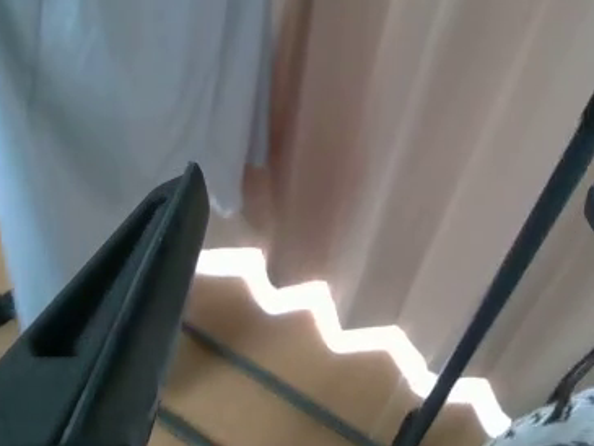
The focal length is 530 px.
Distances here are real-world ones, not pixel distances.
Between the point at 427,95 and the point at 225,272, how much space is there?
0.54 metres

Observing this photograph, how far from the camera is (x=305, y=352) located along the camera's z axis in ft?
3.06

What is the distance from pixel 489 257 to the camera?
0.75m

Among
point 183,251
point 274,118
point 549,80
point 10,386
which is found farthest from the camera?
point 274,118

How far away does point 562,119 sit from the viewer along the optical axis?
1.914 ft

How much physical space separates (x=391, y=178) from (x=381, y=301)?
0.26 metres

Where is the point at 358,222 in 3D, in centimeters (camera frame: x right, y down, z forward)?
(9.9, -0.2, 82.5)

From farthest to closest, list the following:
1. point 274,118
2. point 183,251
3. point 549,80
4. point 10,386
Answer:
point 274,118, point 549,80, point 183,251, point 10,386

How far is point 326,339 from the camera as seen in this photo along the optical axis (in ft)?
3.13

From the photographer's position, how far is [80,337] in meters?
0.10

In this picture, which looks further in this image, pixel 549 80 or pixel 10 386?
pixel 549 80

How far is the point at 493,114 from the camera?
61.8cm

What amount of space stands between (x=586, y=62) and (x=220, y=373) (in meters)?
0.70

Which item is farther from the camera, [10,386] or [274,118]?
[274,118]

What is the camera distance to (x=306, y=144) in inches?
30.59

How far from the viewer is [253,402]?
864 millimetres

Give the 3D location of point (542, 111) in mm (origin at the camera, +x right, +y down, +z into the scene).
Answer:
(289, -132, 589)

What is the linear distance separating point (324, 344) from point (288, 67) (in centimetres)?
48.8

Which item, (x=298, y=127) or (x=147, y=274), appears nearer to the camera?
(x=147, y=274)

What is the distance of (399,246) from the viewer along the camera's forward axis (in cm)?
81.7

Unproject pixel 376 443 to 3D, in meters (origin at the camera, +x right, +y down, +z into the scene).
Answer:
(0.129, 0.353, 0.842)

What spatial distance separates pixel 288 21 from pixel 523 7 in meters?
0.29

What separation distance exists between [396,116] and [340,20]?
0.455 ft
